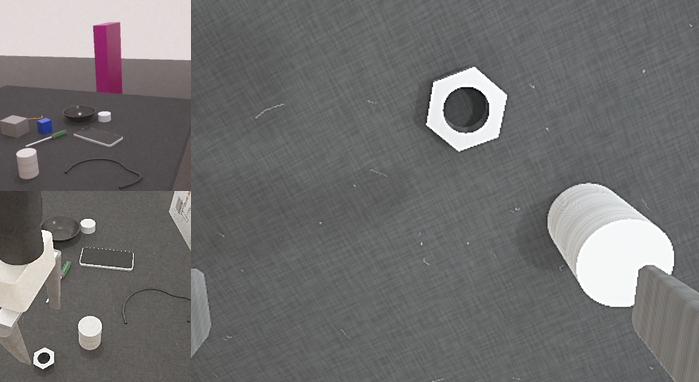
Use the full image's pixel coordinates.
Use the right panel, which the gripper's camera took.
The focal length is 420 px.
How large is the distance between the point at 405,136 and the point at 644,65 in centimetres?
13.9

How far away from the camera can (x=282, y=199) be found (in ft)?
0.835

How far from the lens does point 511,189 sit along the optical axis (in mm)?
255

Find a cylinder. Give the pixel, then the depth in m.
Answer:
(606, 242), 0.204 m

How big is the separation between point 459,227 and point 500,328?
0.077 m

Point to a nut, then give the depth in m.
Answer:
[475,130], 0.225 m

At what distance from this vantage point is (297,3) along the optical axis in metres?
0.220

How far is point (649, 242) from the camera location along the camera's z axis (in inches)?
8.05

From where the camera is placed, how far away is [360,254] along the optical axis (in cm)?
26.7

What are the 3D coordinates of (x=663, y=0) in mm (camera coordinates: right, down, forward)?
(116, -101, 223)

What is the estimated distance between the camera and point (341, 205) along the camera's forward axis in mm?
256

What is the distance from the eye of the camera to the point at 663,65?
0.234m

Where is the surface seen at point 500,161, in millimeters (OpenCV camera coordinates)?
(33, -17, 249)

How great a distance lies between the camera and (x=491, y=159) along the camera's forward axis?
9.80 inches
